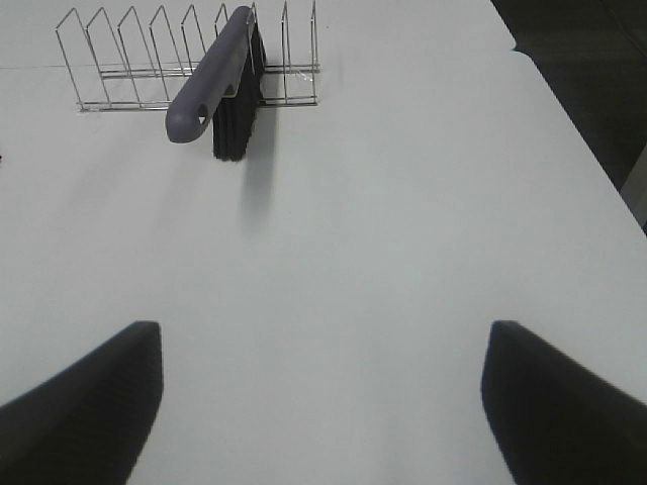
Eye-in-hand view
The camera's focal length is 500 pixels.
Using depth, how far is the grey brush @ [217, 82] from the spot at pixel [592, 469]?
428 millimetres
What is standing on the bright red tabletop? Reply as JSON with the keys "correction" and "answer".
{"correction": "The tabletop is white, not bright red.", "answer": "a wire rack with a grey and black object in it"}
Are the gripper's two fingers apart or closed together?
The two fingers are apart, with a wide gap between them.
Which object has the greater depth, the grey brush @ [217, 82] or the spot at pixel [471, 351]?
the grey brush @ [217, 82]
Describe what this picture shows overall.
A mostly bare, pale surface fills the view, with a wire rack near the top left. A grey-handled object with a black lower part, which looks like a brush, sits at the rack. The dark tips of a gripper show in the two bottom corners.
